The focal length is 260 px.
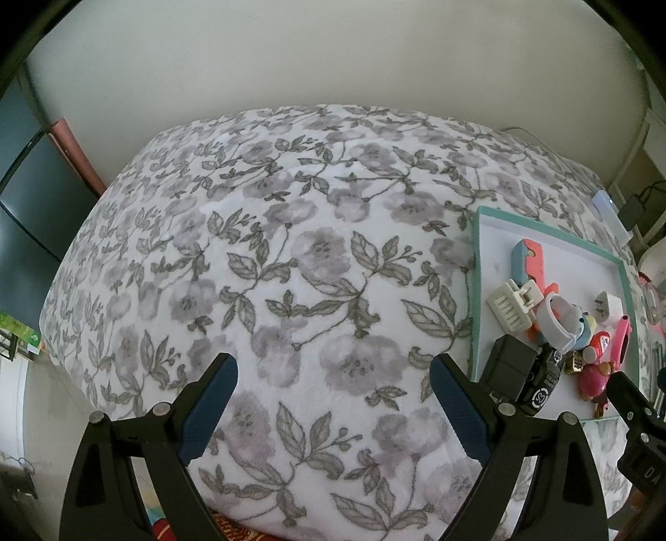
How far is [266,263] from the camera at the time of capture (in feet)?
0.95

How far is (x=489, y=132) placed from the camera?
1.235 feet

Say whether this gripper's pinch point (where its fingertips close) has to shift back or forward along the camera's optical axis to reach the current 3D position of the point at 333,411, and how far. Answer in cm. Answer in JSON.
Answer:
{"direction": "forward", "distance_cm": 7.9}

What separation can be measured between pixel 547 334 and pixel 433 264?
0.14m

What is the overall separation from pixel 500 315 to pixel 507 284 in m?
0.04

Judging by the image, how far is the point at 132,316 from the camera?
27.9 cm

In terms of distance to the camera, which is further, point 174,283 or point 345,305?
point 174,283

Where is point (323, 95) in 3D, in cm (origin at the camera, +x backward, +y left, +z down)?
(-46.6, 2.0, -43.5)

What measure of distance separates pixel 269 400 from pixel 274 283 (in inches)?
4.91

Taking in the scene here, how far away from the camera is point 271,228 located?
12.27 inches

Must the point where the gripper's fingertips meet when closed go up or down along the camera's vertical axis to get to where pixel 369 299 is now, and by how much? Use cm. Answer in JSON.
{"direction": "up", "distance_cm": 2.1}

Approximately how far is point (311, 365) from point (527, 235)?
0.31 meters

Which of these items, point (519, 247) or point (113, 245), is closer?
point (519, 247)

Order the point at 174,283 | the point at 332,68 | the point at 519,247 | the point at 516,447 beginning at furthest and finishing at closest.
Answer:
the point at 332,68 > the point at 174,283 > the point at 519,247 > the point at 516,447

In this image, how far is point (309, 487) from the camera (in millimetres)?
177

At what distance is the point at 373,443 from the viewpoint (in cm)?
19.2

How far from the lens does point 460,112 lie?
1.334 ft

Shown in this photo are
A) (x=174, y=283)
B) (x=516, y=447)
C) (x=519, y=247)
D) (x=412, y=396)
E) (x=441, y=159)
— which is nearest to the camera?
(x=516, y=447)

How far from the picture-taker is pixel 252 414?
214 mm

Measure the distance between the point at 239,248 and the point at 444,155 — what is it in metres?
0.34

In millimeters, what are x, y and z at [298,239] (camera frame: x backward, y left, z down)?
(-298, 39, -55)

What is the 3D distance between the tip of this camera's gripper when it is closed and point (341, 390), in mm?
106

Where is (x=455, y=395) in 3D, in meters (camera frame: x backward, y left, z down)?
(-0.083, -0.047, 0.042)

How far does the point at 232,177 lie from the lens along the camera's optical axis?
37.7cm

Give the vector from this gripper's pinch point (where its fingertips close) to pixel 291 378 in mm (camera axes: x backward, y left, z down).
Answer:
(-97, 38, 52)

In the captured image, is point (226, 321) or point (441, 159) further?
point (441, 159)

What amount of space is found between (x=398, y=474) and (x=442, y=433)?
0.05m
